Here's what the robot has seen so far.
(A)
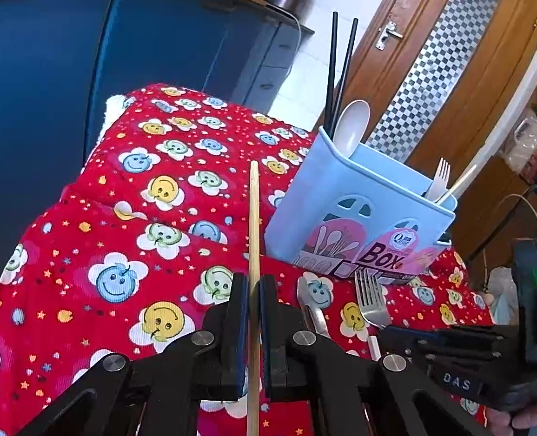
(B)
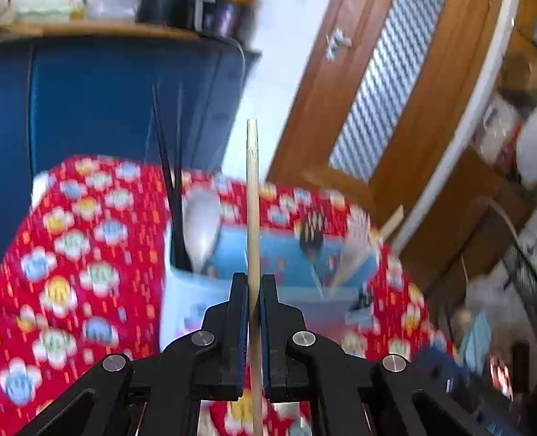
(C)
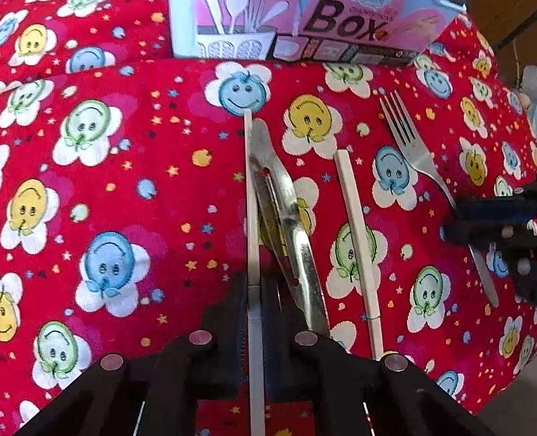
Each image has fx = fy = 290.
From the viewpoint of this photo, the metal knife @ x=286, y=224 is 0.136 m away.
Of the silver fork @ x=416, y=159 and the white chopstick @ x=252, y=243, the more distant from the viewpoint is the silver fork.
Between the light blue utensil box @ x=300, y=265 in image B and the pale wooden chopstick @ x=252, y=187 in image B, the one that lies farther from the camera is the light blue utensil box.
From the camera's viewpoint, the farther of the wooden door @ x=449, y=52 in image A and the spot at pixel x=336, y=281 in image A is the wooden door @ x=449, y=52 in image A.
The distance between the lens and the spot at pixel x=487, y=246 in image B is 0.710 m.
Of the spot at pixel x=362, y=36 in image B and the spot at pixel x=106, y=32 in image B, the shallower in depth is the spot at pixel x=106, y=32 in image B.
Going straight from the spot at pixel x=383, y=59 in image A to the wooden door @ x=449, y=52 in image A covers 0.386 m.
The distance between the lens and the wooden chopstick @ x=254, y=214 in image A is 0.144 m.
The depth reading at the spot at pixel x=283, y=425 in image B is 0.203 m.
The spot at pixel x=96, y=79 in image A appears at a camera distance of 0.513 m.
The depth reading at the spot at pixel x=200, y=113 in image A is 0.403 m.
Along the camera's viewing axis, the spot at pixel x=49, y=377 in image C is 0.096 m out.
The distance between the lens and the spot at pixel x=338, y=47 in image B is 1.249 m.
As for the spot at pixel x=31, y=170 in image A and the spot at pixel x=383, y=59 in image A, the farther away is the spot at pixel x=383, y=59 in image A.
